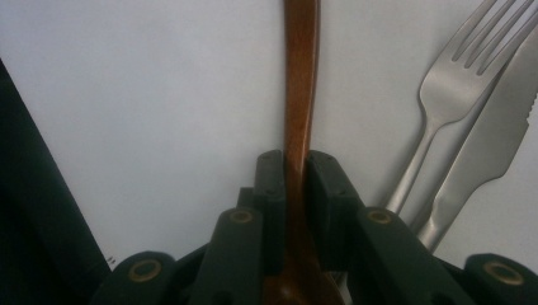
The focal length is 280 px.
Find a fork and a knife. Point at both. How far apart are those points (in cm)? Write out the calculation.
Fork: pixel (463, 71), depth: about 11.8 cm
Knife: pixel (490, 146), depth: about 11.3 cm
Offset across the image: about 3.3 cm
Depth offset = 11.8 - 11.3 = 0.5 cm
Straight-line distance = sqrt(offset across the image^2 + depth offset^2) = sqrt(3.3^2 + 0.5^2) = 3.3 cm
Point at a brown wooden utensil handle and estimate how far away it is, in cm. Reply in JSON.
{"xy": [305, 286], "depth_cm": 8.7}
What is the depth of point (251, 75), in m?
0.118
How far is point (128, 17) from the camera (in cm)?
12.2
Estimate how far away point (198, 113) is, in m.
0.116
